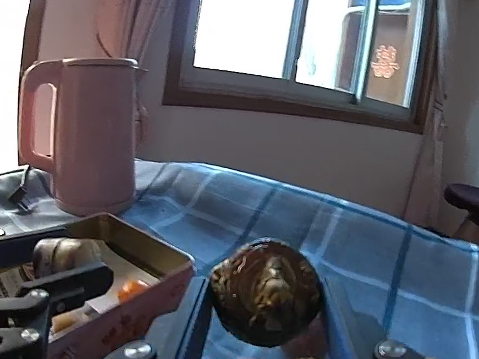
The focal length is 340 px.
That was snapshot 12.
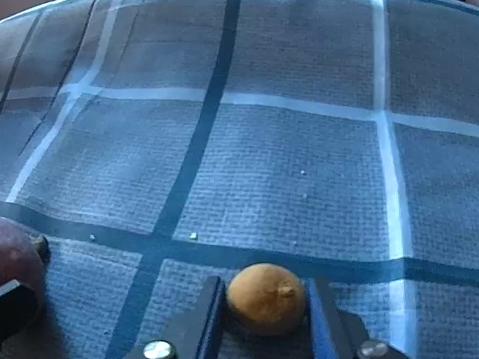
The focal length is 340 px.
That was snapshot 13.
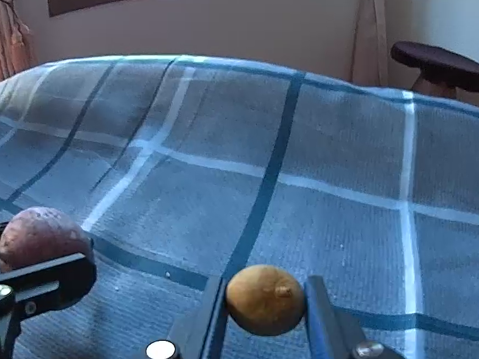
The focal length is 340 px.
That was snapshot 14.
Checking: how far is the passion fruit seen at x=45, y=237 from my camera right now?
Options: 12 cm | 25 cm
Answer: 12 cm
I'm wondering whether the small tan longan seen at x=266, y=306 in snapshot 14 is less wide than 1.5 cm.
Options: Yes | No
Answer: No
